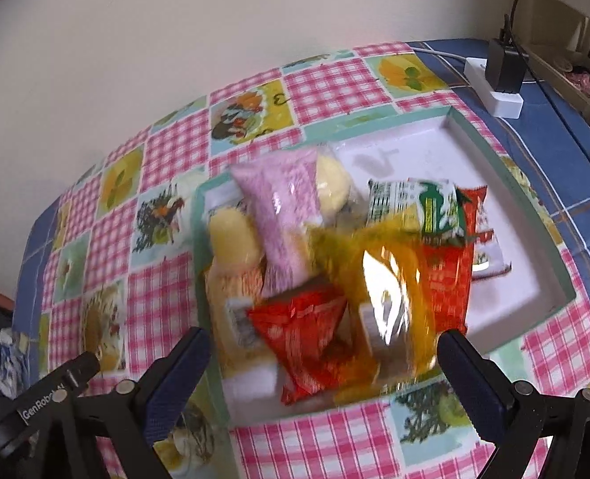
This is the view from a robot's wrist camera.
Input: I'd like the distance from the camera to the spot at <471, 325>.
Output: 6.5 inches.
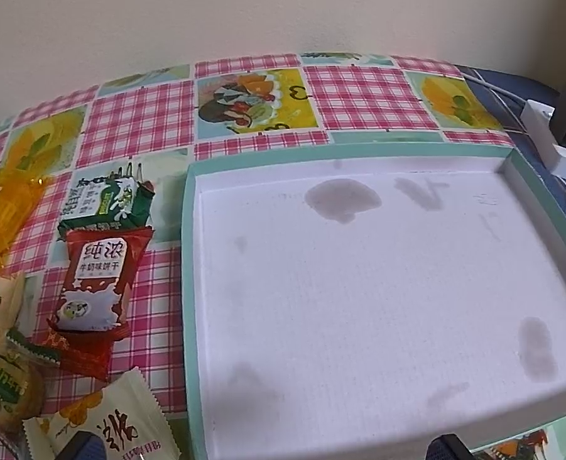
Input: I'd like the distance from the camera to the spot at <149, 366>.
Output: 8.3 inches.
